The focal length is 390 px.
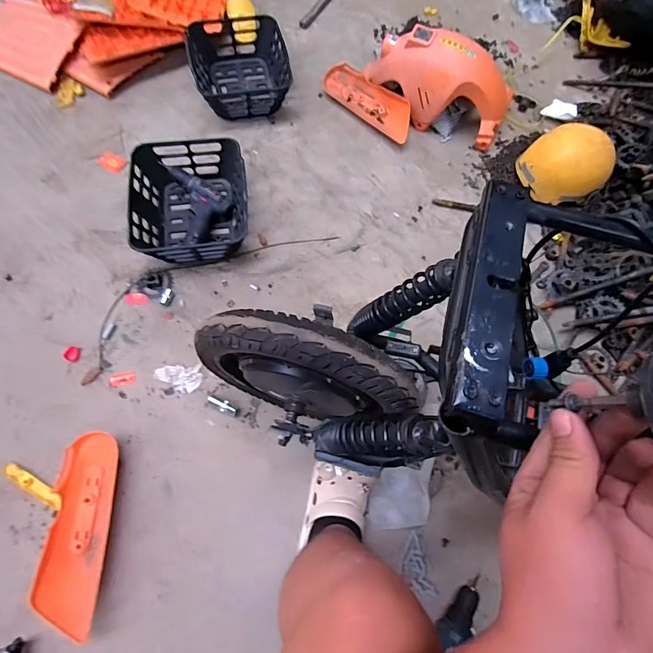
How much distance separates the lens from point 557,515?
19.4 cm

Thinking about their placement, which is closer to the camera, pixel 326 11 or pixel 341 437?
pixel 341 437

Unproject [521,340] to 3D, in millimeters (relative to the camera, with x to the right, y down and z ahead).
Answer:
(271, 19, 546)

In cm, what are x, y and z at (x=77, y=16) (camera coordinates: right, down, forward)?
(-79.7, -99.1, 125.7)

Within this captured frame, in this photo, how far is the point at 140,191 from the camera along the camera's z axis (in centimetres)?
98.2

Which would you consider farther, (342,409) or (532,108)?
(532,108)

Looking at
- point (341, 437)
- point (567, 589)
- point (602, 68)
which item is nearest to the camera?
point (567, 589)

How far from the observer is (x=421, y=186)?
1.149 meters

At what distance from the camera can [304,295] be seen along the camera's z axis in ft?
3.216

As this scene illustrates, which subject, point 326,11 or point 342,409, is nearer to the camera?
point 342,409

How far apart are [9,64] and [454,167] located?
4.696ft

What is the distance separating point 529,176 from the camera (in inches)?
43.89

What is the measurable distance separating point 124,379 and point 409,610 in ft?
2.531

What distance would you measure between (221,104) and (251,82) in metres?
0.196

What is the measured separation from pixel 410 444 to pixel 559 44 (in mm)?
1814

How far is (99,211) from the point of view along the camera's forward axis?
1.066m

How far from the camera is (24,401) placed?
0.823 metres

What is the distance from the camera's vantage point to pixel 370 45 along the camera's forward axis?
140.3 cm

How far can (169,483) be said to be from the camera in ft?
2.591

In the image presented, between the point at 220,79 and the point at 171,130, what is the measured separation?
265 millimetres

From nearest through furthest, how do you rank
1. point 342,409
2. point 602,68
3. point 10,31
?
point 342,409 < point 10,31 < point 602,68

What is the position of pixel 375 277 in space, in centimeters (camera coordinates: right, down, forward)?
(12.7, -12.6, 101.3)

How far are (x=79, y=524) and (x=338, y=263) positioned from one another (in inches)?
30.99
